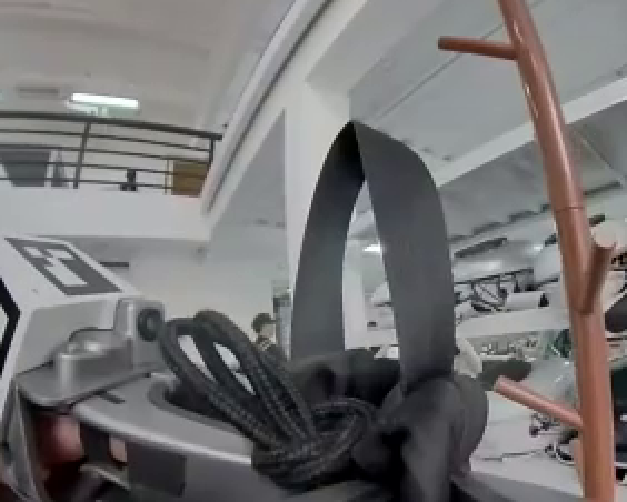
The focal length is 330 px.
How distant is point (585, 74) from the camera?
162.8cm

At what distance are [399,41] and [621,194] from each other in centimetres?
114.2

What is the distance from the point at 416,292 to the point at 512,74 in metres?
2.350

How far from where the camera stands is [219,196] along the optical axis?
355.9cm

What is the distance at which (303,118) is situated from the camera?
1653 mm

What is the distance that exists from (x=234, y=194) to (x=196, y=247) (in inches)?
62.88

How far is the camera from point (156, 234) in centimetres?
391.0

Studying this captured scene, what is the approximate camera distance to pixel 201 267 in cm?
467.3

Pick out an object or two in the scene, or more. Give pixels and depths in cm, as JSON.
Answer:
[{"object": "rack", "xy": [568, 223], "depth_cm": 24.9}]

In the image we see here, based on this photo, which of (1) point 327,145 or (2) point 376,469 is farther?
(1) point 327,145

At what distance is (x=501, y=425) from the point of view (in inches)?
29.10

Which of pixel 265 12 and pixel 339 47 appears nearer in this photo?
pixel 339 47

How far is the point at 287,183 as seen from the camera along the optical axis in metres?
1.746

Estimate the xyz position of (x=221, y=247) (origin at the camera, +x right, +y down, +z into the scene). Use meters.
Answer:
(-1.155, -0.052, 4.393)

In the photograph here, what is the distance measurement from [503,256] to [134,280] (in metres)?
4.491

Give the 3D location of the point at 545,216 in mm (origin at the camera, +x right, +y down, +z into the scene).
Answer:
(939, -175, 1175)

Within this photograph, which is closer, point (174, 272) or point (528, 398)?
point (528, 398)

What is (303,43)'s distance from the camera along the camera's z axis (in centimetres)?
177.9
